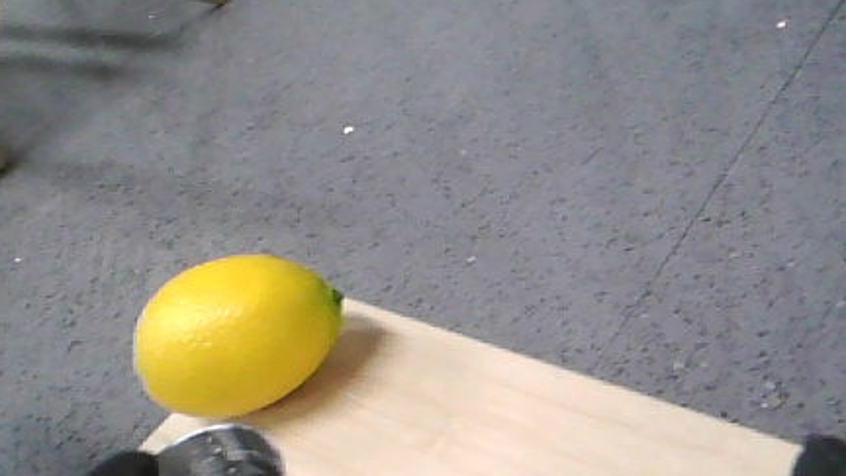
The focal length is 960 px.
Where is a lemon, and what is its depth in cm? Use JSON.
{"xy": [235, 330], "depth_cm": 37.2}
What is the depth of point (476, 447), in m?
0.364
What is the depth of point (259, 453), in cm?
24.5
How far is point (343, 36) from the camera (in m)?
0.708
